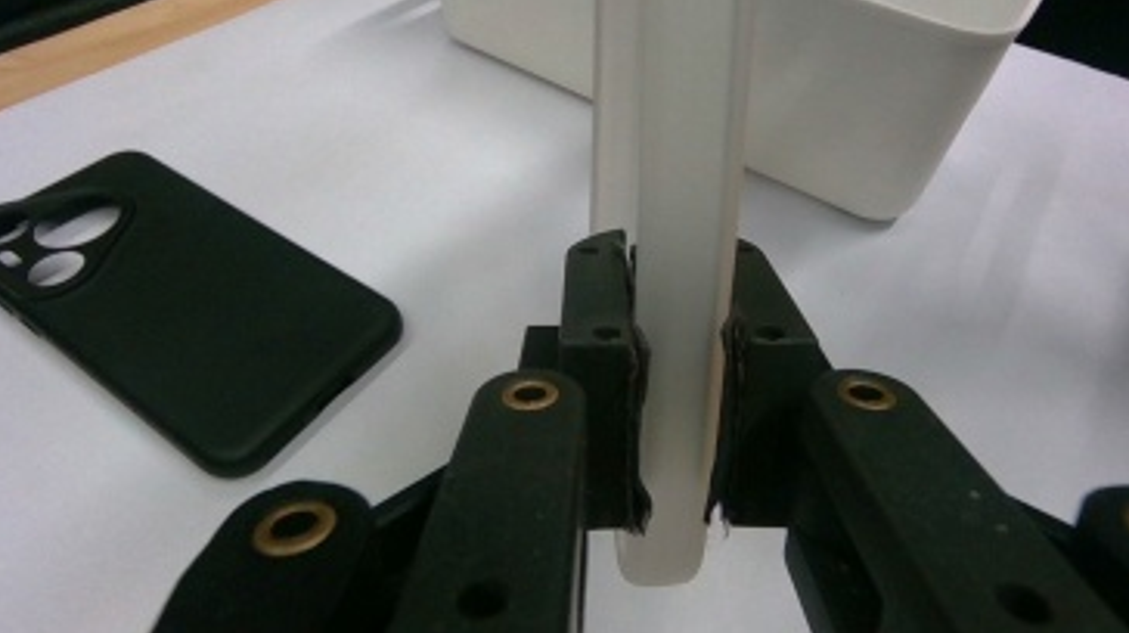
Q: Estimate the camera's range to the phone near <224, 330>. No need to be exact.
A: 9 inches
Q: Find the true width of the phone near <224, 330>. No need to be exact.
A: 3 inches
